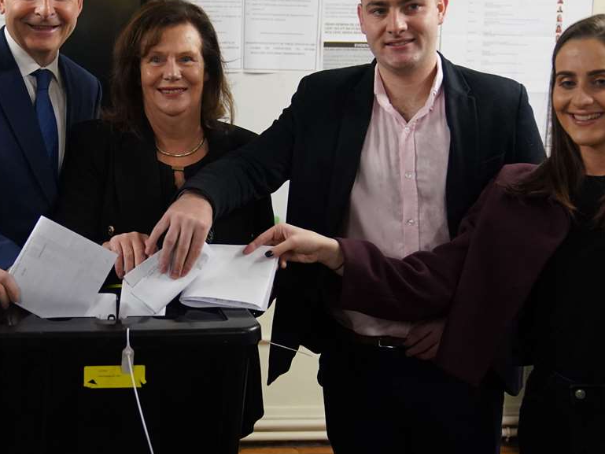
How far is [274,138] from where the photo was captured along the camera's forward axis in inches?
64.9

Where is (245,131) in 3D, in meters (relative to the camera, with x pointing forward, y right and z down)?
(1.73, -0.12, -0.20)

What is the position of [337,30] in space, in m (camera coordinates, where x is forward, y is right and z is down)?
(3.05, 0.12, -0.71)

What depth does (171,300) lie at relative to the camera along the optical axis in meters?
1.10

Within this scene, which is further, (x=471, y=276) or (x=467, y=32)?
(x=467, y=32)

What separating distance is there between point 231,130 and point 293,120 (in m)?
0.13

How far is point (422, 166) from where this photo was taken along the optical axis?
5.34 ft

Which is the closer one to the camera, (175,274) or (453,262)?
(175,274)

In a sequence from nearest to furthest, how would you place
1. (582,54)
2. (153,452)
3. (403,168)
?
(153,452), (582,54), (403,168)

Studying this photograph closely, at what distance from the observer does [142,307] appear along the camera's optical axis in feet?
3.42

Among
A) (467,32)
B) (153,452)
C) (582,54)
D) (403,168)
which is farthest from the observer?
(467,32)

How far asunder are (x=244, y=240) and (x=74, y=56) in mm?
1537

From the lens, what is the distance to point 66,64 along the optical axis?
1.74m

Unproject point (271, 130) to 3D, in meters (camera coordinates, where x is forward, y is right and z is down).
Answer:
(1.68, -0.06, -0.19)

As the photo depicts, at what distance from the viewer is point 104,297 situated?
106cm

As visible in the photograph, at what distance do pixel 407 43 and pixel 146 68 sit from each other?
1.63ft

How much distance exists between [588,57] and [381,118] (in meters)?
0.41

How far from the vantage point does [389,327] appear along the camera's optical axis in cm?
162

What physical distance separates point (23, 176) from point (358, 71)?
0.69 m

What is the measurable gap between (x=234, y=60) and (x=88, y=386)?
2.18 m

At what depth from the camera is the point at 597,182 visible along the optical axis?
1.41 meters

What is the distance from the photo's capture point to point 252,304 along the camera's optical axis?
3.62 feet
